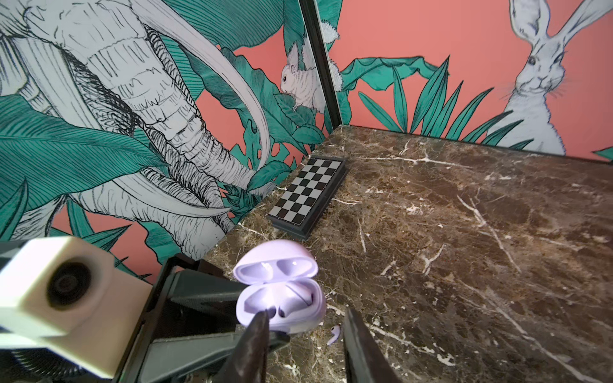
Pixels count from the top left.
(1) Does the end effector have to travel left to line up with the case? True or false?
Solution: True.
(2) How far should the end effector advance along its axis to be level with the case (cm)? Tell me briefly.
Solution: Roughly 1.9 centimetres ahead of the tips.
